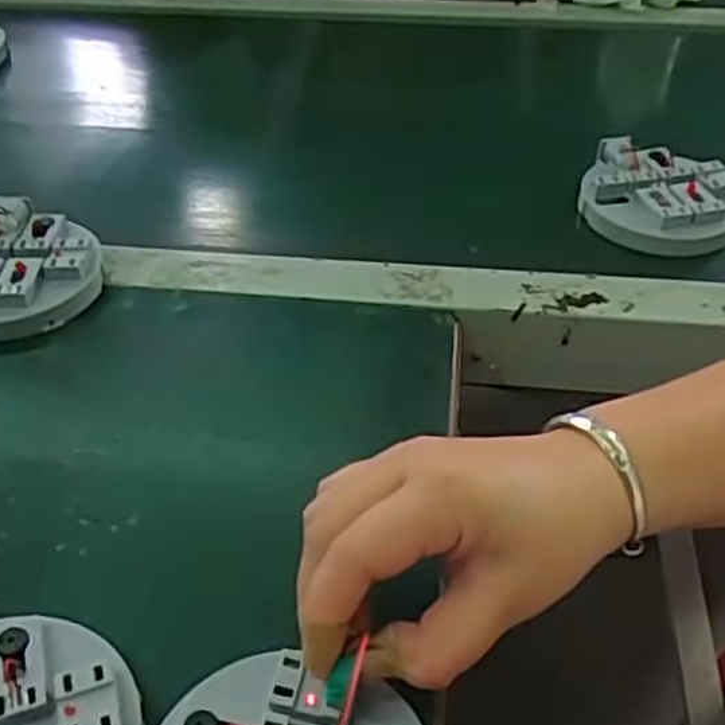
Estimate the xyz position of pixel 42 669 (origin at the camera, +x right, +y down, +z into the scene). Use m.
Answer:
(-0.118, 0.113, 0.318)

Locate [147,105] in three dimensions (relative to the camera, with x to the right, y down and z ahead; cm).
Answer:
(-25.1, -30.0, 100.4)

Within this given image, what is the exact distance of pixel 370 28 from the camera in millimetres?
859

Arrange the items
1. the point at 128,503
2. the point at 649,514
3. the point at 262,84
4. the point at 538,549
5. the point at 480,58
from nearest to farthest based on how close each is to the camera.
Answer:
1. the point at 538,549
2. the point at 649,514
3. the point at 128,503
4. the point at 480,58
5. the point at 262,84

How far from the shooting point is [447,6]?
0.84 meters

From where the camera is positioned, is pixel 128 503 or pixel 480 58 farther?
pixel 480 58

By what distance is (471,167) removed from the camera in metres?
0.95

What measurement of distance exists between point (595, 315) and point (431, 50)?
460 millimetres

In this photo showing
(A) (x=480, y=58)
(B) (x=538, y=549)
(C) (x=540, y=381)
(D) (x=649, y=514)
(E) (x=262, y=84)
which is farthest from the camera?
(E) (x=262, y=84)

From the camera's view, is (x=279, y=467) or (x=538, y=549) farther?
(x=279, y=467)

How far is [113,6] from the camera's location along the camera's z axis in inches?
34.87

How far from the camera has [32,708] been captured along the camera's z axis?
0.31 metres

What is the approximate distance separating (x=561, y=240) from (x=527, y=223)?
0.04 m

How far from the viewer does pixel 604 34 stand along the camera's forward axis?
0.84 m

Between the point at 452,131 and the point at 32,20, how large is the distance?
46.7 centimetres

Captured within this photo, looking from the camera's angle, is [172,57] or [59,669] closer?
[59,669]

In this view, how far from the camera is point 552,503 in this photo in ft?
1.00

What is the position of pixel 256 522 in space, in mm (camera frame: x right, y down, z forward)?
(-49, 73, 395)

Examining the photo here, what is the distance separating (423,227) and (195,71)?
0.32m

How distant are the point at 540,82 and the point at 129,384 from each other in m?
0.61

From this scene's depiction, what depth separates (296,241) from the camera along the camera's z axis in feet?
3.55

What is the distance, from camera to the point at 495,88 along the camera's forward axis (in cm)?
87.7

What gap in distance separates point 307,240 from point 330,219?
0.139 ft
